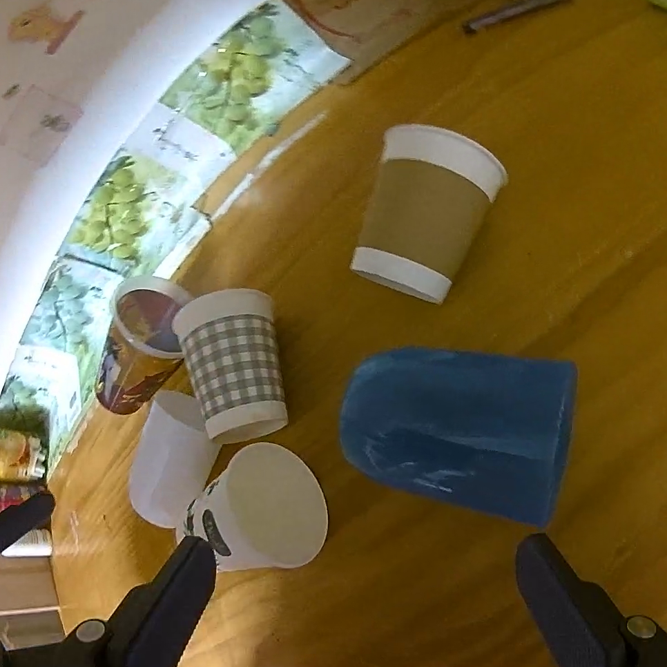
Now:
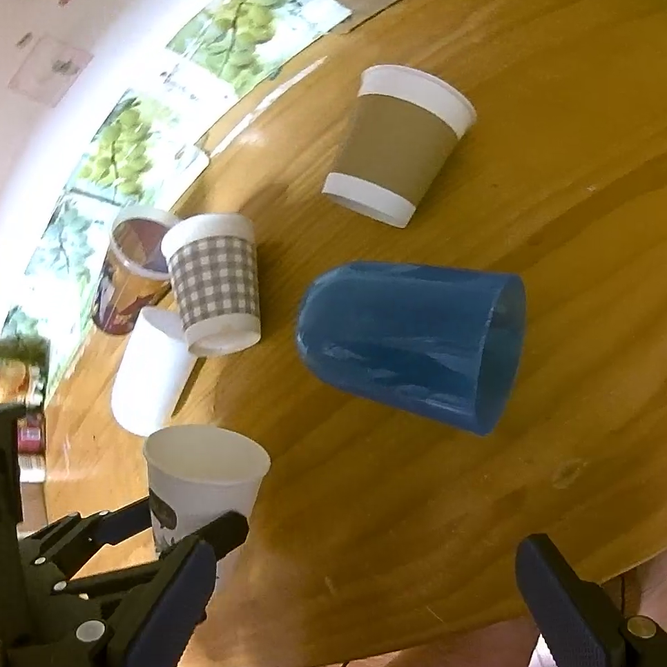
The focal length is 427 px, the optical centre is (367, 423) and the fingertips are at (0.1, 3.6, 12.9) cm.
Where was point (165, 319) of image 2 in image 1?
[182, 405]
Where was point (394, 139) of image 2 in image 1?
[427, 207]
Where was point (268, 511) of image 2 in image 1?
[305, 600]
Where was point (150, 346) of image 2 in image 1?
[168, 434]
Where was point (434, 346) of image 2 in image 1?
[495, 440]
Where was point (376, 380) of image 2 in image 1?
[433, 480]
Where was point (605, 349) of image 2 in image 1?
[652, 424]
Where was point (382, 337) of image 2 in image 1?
[435, 430]
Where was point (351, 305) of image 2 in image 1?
[400, 397]
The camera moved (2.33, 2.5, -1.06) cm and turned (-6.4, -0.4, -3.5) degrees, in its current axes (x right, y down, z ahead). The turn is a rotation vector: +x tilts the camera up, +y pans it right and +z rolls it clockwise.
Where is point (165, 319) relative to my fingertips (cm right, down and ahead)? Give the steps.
In image 1: (182, 405)
Lens distortion: too large to triangulate
Depth ≈ 29.8 cm
Right of the camera ≈ -15.7 cm
Down from the camera ≈ -8.1 cm
From the fingertips = (right, down, depth) − fingertips = (-15.7, -8.1, 29.8) − (0.1, 3.6, 12.9) = (-15.8, -11.7, 16.9) cm
Would closing now pinch that exact spot? no
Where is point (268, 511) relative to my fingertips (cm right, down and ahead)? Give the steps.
In image 1: (305, 600)
Lens distortion: small
With the camera's turn undone = (305, 600) rotated by (6.4, 0.4, 3.5) degrees = (301, 542)
Shift in x = 301 − 268 = 33 px
Pixels from centre = 301 − 367 = -66 px
Depth = (focal length × move right − pixels from centre × move ahead) / shift = (427 × 2.33 − (-66) × (-1.06)) / 33 = (994.91 − 69.96) / 33 = 924.95 / 33 = 28.0 cm
Right of the camera ≈ -6.7 cm
Down from the camera ≈ 5.9 cm
From the fingertips = (right, down, depth) − fingertips = (-6.7, 5.9, 28.0) − (0.1, 3.6, 12.9) = (-6.8, 2.3, 15.1) cm
Would closing now pinch that exact spot? no
